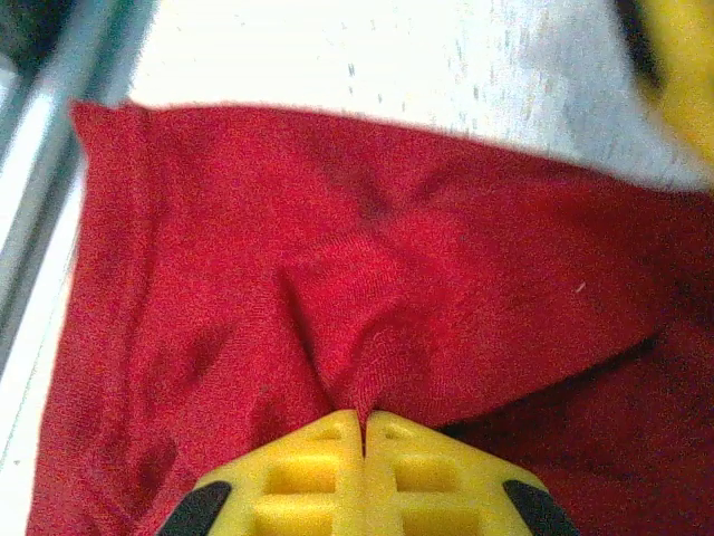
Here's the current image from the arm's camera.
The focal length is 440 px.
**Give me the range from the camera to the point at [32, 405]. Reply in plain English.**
Around 0.137 m.

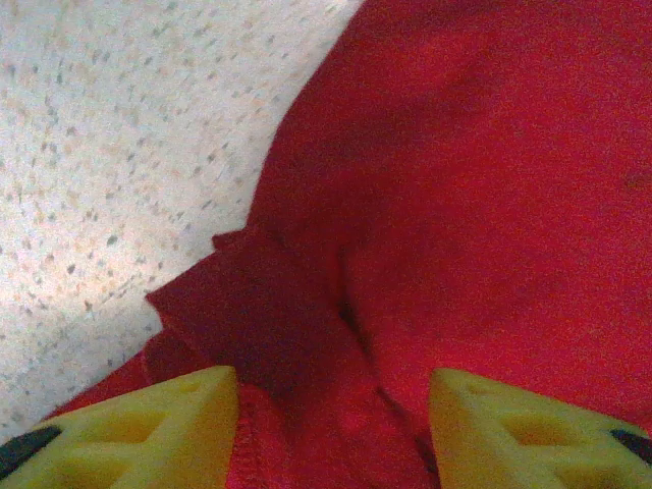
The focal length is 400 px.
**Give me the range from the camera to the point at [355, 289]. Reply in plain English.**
Around 0.140 m.

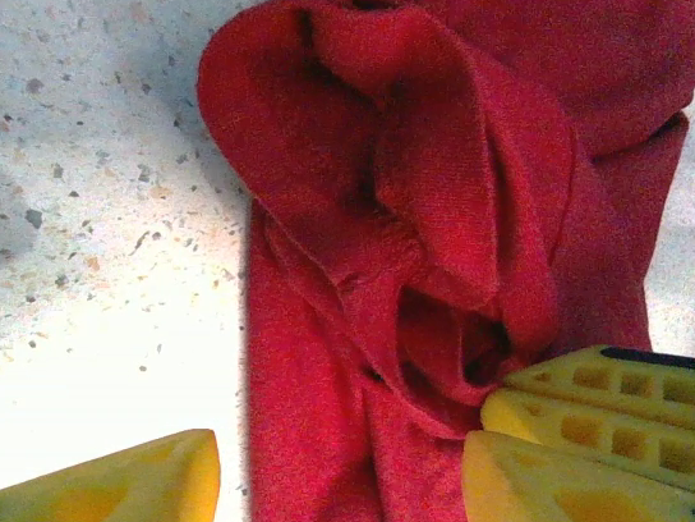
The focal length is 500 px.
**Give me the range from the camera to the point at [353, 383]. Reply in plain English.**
Around 0.176 m.

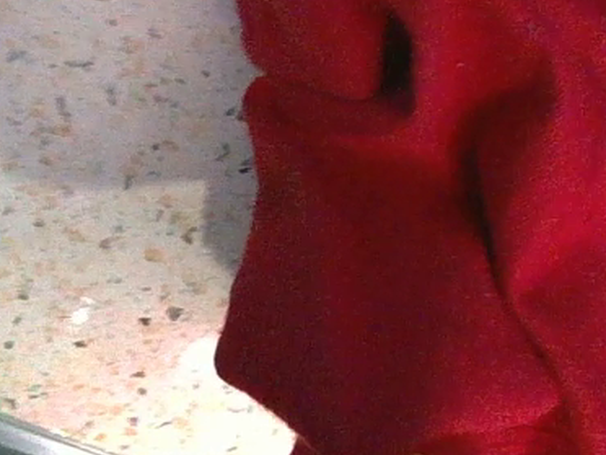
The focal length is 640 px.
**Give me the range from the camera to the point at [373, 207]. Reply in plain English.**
Around 0.114 m.

